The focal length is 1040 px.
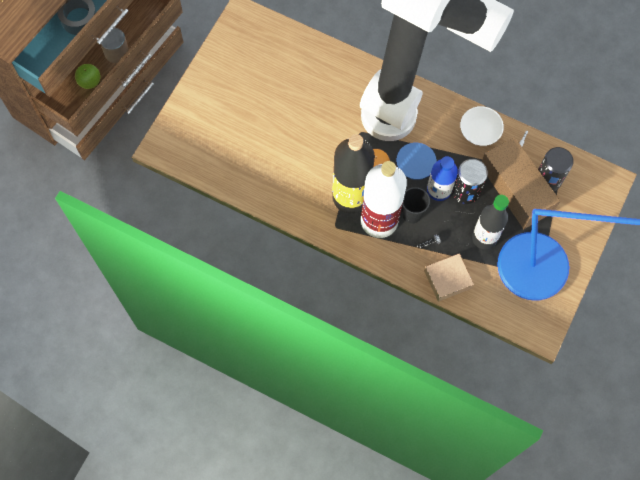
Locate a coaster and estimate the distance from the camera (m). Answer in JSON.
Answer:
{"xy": [416, 160], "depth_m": 2.488}

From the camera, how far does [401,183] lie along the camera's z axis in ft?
7.210

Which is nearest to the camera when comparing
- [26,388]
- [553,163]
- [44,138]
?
[553,163]

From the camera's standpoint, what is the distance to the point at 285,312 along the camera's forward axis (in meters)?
2.127

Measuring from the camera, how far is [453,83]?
3.552 m

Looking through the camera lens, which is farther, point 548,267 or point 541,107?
point 541,107

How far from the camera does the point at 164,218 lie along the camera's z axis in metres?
3.380

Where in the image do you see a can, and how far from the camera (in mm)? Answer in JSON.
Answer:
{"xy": [556, 166], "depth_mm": 2356}

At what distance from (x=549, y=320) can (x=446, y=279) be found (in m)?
0.254

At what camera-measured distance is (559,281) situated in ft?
7.788

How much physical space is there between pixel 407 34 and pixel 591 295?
1.456m

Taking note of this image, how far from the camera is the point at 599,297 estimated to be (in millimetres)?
3300

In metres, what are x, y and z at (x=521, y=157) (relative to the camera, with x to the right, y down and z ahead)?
(0.470, -0.192, 2.415)

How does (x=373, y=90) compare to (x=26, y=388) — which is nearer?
(x=373, y=90)

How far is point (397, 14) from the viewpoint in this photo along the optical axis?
212.6 centimetres

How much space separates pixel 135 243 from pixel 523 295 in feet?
2.889

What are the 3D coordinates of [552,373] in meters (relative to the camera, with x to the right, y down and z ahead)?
(0.723, 0.415, 3.217)

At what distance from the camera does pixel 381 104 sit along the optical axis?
7.890 ft

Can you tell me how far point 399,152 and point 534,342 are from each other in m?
0.552
